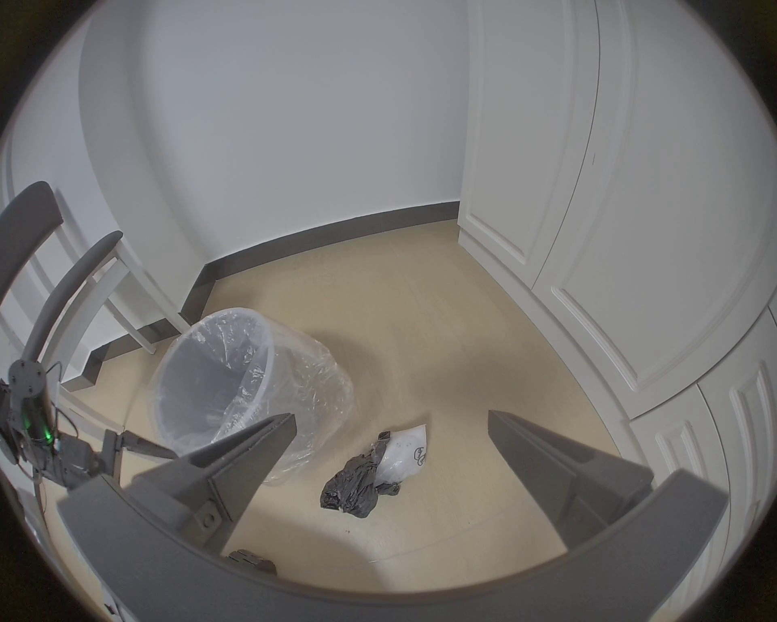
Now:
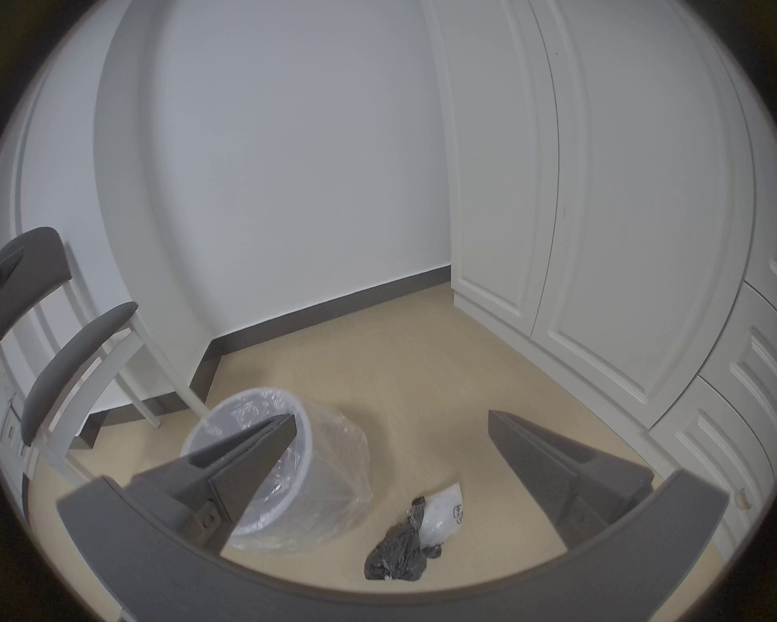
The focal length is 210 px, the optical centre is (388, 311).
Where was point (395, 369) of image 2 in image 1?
[385, 301]
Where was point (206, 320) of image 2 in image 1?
[199, 245]
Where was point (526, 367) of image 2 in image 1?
[520, 320]
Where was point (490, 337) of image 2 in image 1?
[489, 283]
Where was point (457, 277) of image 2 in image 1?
[465, 213]
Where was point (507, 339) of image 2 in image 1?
[507, 287]
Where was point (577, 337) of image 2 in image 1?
[580, 301]
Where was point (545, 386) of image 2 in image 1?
[535, 344]
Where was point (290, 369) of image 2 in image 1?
[281, 293]
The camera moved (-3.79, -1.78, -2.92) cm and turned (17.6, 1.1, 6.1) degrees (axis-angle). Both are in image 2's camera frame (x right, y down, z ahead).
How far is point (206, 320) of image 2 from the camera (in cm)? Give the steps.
Same point in image 1: (199, 245)
Lens distortion: too large to triangulate
Estimated depth ≈ 70.4 cm
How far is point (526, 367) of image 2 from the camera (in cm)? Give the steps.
Same point in image 1: (520, 320)
Lens distortion: too large to triangulate
Estimated depth ≈ 55.5 cm
